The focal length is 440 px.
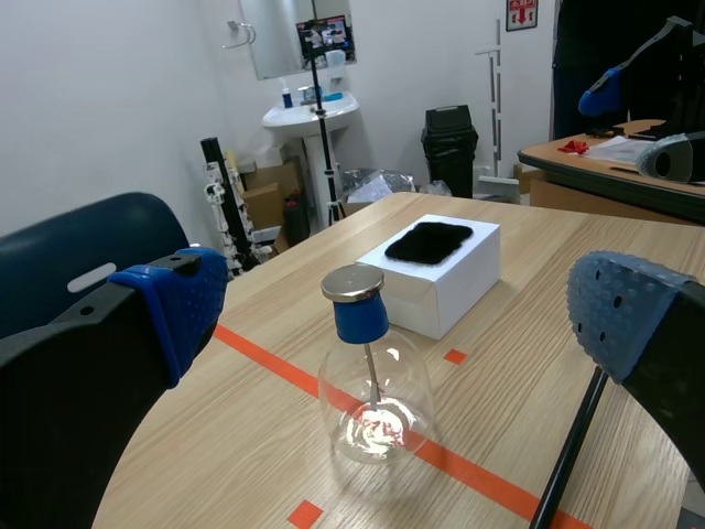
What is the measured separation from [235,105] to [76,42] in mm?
1001

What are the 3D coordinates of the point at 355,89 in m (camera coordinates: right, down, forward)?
(-0.006, -1.105, 2.614)

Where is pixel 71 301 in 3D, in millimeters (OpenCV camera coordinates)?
(-612, 62, 921)

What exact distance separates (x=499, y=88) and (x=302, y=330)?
228.1 cm

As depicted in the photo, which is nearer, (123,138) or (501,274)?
(501,274)

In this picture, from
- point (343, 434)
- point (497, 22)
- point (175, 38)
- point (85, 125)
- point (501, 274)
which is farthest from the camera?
point (497, 22)

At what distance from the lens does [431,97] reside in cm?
252.7

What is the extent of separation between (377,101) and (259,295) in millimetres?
2260

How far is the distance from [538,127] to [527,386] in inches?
93.16

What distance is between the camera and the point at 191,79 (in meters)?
2.129

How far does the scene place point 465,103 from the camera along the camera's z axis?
2485 mm

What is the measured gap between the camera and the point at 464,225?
549mm

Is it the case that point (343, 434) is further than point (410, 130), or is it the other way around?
point (410, 130)

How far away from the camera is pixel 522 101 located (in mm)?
2373

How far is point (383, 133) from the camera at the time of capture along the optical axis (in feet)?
8.836

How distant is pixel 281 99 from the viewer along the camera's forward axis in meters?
2.697

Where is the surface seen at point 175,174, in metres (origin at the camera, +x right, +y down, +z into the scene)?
(-0.855, -0.463, 2.043)

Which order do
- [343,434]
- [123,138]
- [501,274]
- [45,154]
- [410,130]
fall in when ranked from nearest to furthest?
[343,434], [501,274], [45,154], [123,138], [410,130]

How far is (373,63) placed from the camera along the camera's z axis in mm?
2521

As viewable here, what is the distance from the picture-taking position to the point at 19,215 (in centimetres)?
138.9

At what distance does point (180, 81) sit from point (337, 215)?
3.282ft

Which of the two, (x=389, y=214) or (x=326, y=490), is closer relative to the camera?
(x=326, y=490)

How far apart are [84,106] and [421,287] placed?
1.676 metres
